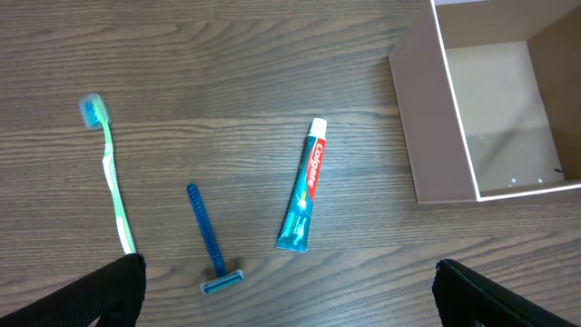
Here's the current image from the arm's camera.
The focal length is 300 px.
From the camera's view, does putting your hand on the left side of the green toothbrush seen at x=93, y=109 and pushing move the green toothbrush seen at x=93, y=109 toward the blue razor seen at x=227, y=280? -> yes
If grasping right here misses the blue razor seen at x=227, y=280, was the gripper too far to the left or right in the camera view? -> right
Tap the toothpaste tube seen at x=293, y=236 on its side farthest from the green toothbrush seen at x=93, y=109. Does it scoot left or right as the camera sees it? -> left
